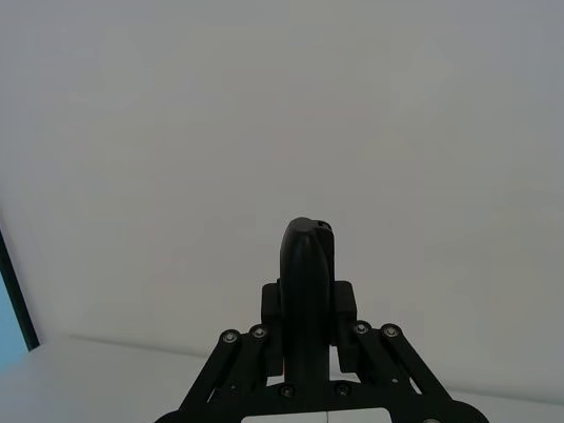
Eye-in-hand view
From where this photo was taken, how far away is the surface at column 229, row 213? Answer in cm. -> I'd estimate 51.7 centimeters.
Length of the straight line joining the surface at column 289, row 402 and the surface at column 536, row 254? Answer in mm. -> Somewhere around 390 millimeters.
